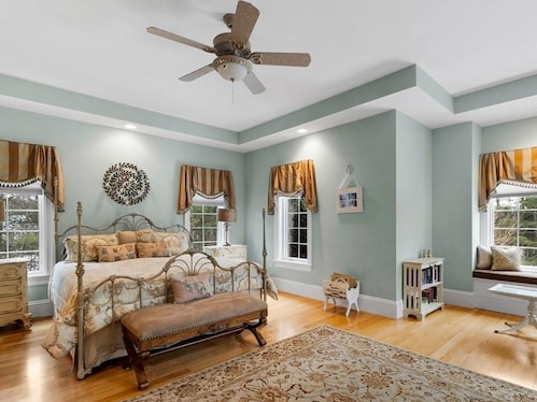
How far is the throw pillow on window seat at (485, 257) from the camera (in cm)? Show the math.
Endpoints: (483, 245), (483, 269)
Real size ~ 35.9 cm
Size in pixels = 269 - 245 = 24 px
Focal length ~ 310 px
Distance = focal length * real size / size in pixels = 310 * 35.9 / 24 = 463.7 cm
